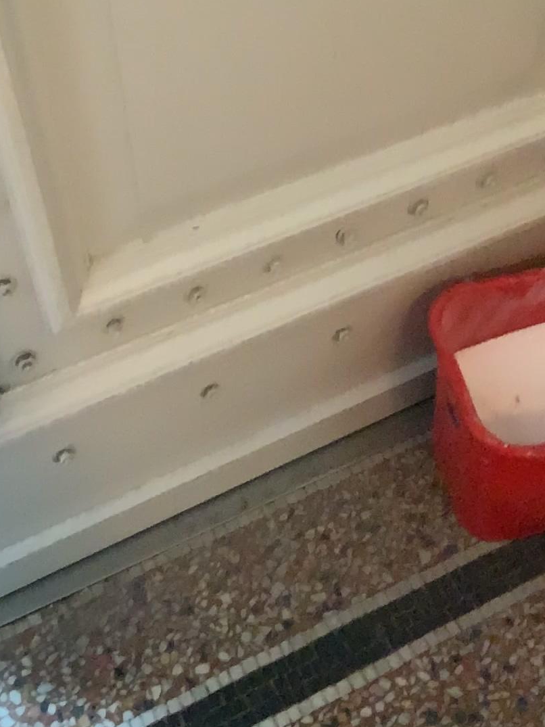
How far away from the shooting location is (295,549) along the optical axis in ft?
4.41

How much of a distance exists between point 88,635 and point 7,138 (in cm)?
68

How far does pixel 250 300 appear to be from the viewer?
113 cm

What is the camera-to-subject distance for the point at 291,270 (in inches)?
44.9

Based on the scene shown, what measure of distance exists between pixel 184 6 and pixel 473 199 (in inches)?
18.8

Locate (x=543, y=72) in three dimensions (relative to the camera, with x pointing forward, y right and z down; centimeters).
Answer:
(111, 28, -30)

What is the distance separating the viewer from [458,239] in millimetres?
1210

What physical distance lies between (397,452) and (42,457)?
0.48m

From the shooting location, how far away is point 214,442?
1306 mm

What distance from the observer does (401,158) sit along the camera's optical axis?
1.08 metres

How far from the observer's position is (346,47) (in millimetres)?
941

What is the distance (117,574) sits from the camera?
133 centimetres

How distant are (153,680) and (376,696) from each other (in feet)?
0.83

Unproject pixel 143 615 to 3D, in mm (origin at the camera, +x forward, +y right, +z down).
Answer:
(1300, -152, 296)

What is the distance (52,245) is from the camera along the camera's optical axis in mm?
931

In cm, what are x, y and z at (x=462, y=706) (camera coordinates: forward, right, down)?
(122, 21, 38)
